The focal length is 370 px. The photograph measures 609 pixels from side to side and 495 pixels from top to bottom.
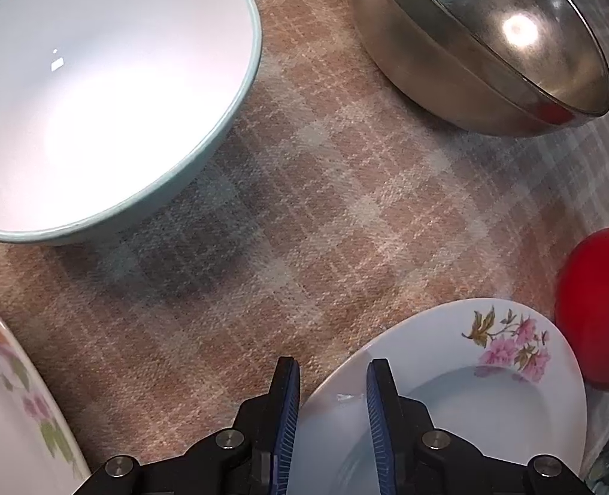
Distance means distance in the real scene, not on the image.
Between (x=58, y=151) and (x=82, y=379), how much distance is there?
0.278 ft

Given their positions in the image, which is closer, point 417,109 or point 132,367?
point 132,367

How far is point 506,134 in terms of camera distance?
0.457ft

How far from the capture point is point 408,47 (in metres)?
0.118

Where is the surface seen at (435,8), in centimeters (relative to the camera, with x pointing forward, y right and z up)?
(9.4, 3.9, 7.8)

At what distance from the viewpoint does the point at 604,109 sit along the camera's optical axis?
0.111 meters

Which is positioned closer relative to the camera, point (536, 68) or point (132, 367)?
point (132, 367)

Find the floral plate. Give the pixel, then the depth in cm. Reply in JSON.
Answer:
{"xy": [462, 416], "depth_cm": 12.5}

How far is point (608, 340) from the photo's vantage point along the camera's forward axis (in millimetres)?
134

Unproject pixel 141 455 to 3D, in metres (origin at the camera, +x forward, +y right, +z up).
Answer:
(0.113, -0.064, -0.077)

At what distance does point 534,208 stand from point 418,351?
0.134 meters

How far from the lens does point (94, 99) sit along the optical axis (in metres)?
0.076

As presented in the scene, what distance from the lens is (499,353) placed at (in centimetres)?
12.3

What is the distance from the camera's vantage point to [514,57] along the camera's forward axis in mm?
160

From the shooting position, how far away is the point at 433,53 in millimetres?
110

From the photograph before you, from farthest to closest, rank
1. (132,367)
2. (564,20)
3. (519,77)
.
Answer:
(564,20) > (132,367) > (519,77)

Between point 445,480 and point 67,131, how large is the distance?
112 millimetres

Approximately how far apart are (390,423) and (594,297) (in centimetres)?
14.8
